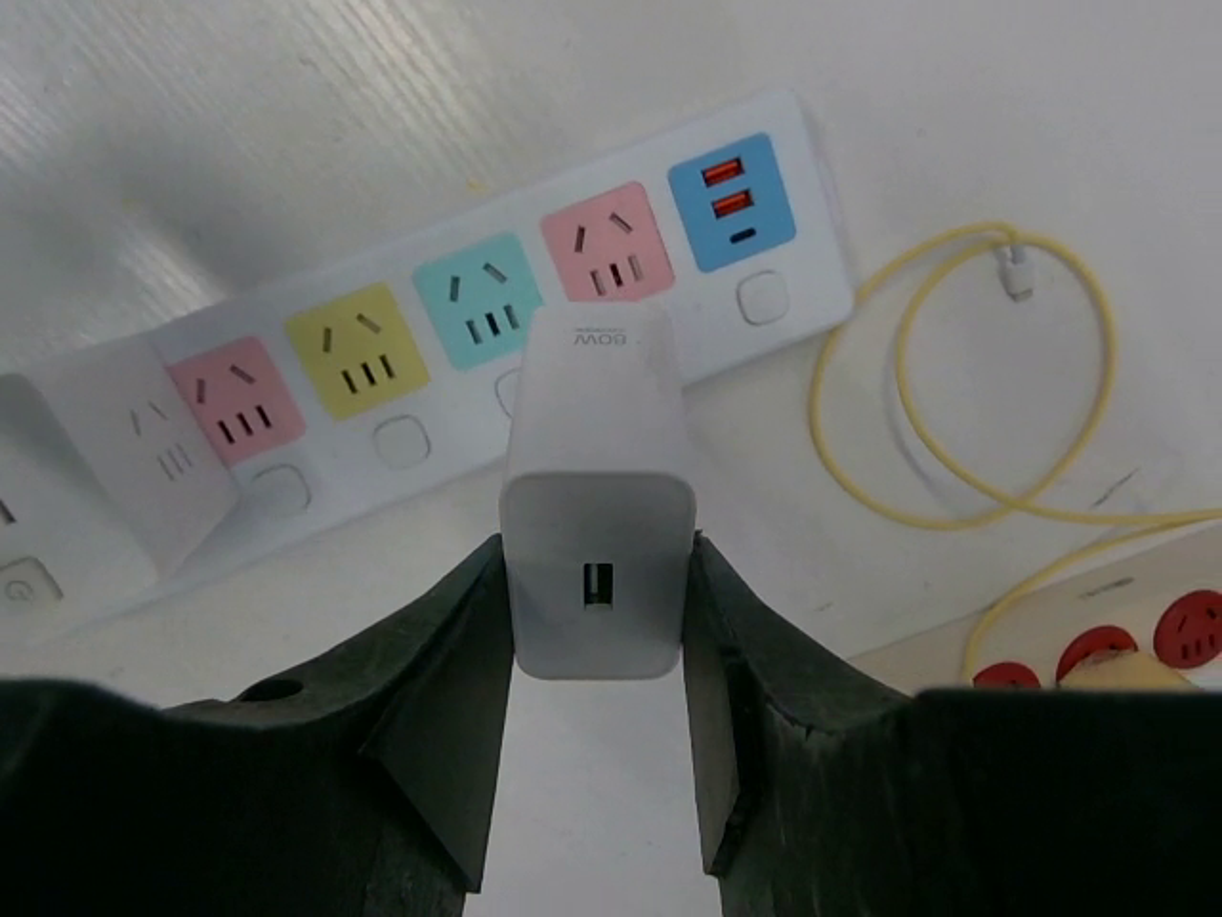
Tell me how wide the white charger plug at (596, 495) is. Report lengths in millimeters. approximately 30 mm
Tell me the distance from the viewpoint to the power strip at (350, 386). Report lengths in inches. approximately 9.3 in
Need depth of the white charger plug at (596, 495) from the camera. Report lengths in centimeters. approximately 12.0 cm
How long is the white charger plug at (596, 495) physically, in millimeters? approximately 74 mm
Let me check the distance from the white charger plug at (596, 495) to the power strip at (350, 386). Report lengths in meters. approximately 0.144 m
